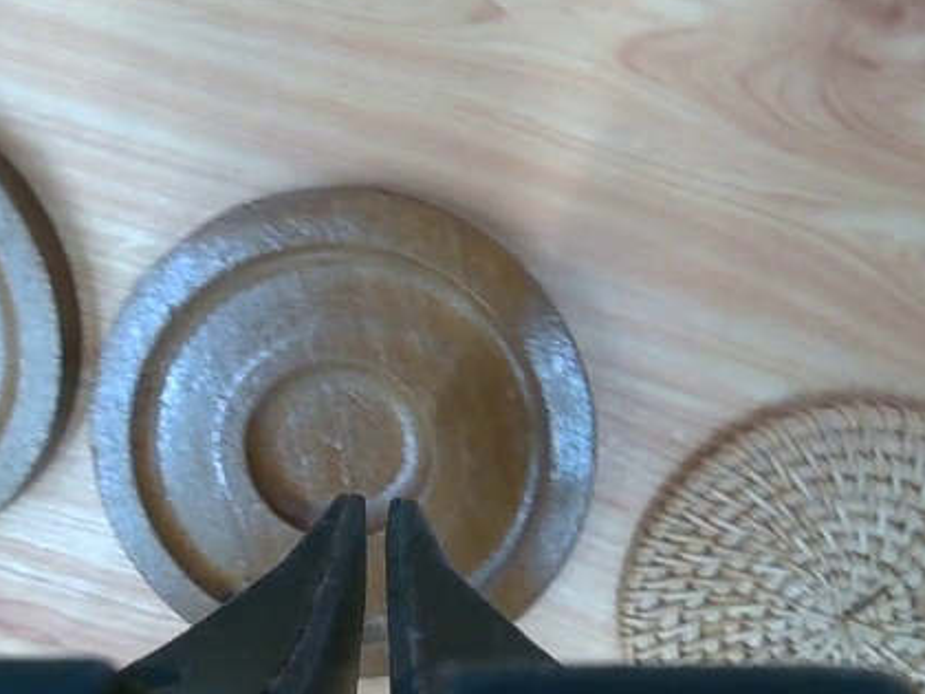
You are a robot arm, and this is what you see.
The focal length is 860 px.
### Quick one: fingertip distance to the woven tan round coaster seen at <871, 534>, in centimetres?
12 cm

